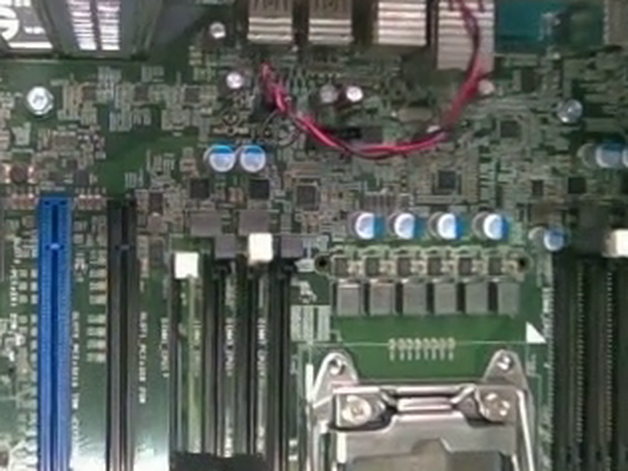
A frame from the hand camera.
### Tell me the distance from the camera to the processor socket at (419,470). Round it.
10 in from the camera.

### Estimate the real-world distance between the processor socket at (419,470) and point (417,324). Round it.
I get 2 in.

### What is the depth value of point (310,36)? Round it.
Maybe 9 in.

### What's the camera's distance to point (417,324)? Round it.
Point (417,324) sits about 10 in away.

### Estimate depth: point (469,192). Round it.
Roughly 10 in from the viewpoint.

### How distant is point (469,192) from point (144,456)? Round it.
I'd say 5 in.

